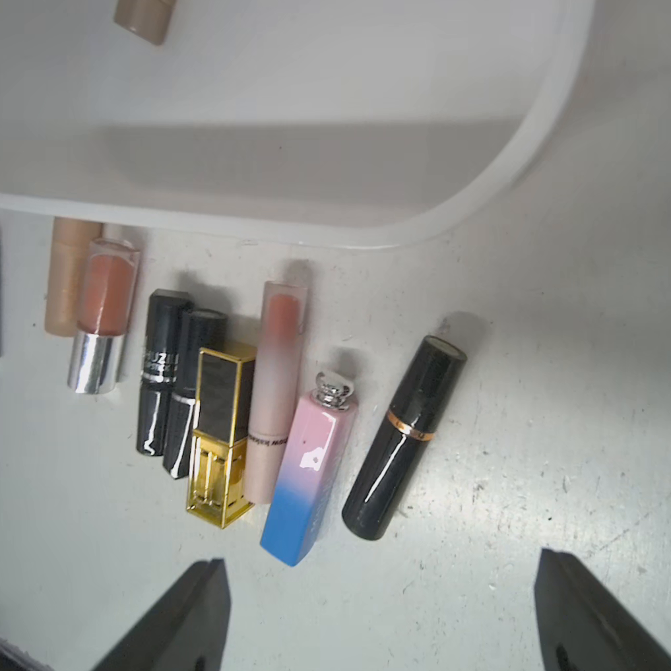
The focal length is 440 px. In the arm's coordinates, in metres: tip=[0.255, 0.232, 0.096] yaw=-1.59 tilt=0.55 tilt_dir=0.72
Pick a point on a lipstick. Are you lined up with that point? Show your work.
Lipstick: at (414, 412)
Going straight down, the gripper lands at: (447, 443)
Error right in the picture ≈ -0.008 m
Error up in the picture ≈ 0.015 m
Picture right, in the arm's axes = (cos(yaw), sin(yaw)) = (cos(-1.59), sin(-1.59)) = (-0.019, -1.000)
Picture up, in the arm's axes = (-sin(yaw), cos(yaw)) = (1.000, -0.019)
Move = error right * picture right + error up * picture up = -0.008 * (-0.019, -1.000) + 0.015 * (1.000, -0.019) = (0.015, 0.008) m
Goal = tip + move = (0.255, 0.232) + (0.015, 0.008) = (0.270, 0.240) m
Length of the move = sqrt(0.015^2 + 0.008^2) = 0.017 m
Lined up (within 0.02 m)? 0.017 < 0.02, so yes
